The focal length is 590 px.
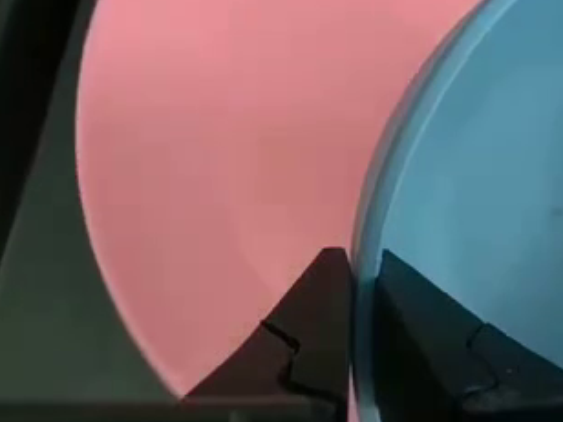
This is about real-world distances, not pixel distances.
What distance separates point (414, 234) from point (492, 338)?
0.138 ft

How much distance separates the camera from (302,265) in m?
0.195

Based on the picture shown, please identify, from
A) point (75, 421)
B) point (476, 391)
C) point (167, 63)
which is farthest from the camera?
point (167, 63)

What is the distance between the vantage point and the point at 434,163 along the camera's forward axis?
0.110 metres

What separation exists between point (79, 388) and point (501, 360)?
17.5 cm

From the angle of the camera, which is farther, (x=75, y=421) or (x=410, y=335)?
(x=410, y=335)

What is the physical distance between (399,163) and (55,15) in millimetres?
150

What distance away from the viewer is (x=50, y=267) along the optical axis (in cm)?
20.3

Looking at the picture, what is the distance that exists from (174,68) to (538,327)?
0.127 meters

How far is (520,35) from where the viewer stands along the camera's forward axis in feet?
0.336

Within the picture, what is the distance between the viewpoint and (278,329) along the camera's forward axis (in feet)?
0.245

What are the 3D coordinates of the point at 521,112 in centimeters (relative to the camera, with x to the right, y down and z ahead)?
(4.6, -1.9, 11.1)

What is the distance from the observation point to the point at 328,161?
0.192 metres

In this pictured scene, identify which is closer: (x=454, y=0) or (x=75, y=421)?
(x=75, y=421)

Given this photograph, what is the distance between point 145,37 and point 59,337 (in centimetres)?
10.4

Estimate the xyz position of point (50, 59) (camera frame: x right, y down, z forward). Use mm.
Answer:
(-75, -50, 195)

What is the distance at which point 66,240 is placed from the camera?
0.202 meters

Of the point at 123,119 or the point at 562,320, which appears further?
the point at 123,119

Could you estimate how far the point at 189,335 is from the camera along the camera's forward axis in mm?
190

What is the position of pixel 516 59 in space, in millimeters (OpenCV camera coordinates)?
(43, -28, 105)

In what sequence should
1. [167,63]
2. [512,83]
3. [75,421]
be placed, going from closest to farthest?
1. [75,421]
2. [512,83]
3. [167,63]

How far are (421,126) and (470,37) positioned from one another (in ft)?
0.051

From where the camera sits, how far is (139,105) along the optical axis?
7.23 inches
